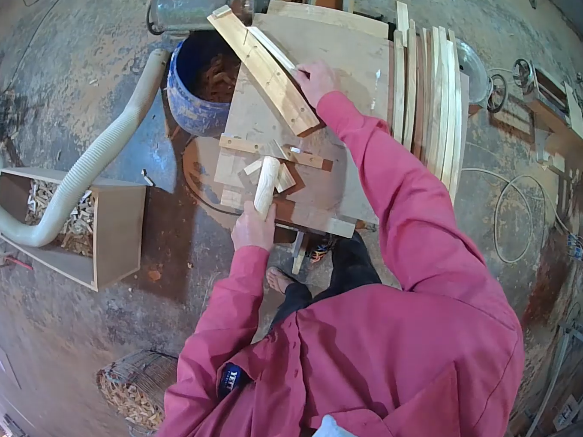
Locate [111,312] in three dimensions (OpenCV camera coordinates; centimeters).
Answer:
(-137.8, 75.6, 162.4)

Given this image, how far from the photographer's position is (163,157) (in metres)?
1.438

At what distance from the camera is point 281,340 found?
0.406 m

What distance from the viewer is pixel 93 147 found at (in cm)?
93.8

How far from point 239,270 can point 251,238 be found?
79 millimetres

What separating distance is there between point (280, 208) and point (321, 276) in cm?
95.1

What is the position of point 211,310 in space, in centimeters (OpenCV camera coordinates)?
(-14.2, 17.1, 44.8)

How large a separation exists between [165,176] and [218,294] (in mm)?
1225

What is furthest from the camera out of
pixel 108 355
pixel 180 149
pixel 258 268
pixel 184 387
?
pixel 108 355

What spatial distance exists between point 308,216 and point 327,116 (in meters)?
0.243

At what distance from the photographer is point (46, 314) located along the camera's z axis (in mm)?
1710

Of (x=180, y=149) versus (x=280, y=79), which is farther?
(x=180, y=149)

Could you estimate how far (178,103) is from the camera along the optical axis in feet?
2.822

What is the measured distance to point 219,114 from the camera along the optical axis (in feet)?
2.831

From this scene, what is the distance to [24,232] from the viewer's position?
82.4cm

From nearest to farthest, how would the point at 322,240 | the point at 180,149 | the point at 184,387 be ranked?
1. the point at 184,387
2. the point at 322,240
3. the point at 180,149

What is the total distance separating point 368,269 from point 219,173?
0.481m

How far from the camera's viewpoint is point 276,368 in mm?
322

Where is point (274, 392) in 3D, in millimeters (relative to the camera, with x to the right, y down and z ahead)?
(-11, 210, 269)

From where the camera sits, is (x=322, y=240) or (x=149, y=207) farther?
(x=149, y=207)

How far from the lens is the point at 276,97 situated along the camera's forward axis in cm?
57.0

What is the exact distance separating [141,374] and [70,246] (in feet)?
3.164

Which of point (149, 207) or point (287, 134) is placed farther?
point (149, 207)
